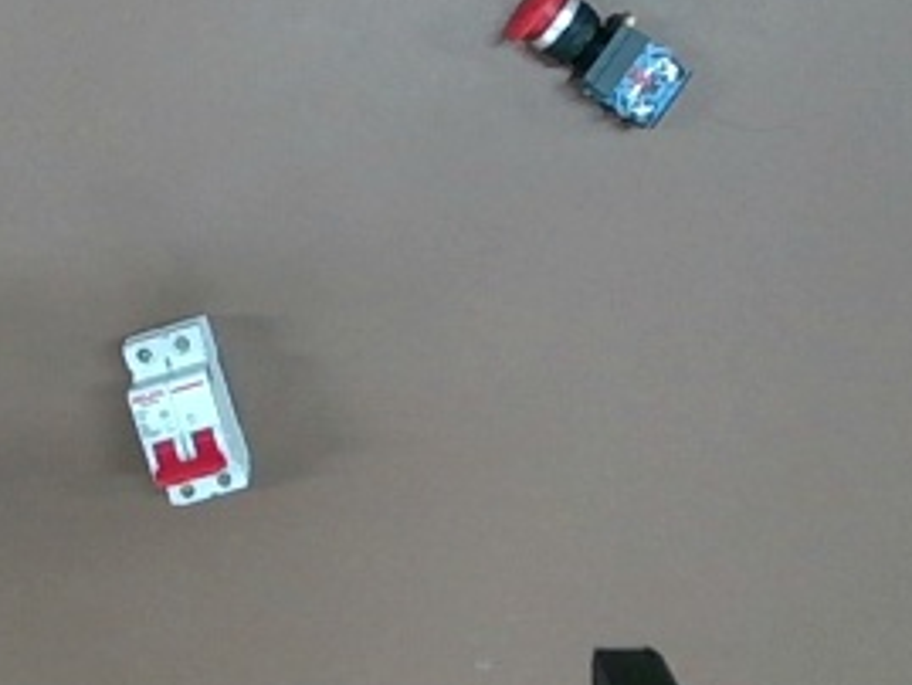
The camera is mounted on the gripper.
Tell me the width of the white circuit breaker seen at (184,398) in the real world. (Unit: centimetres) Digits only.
4.2
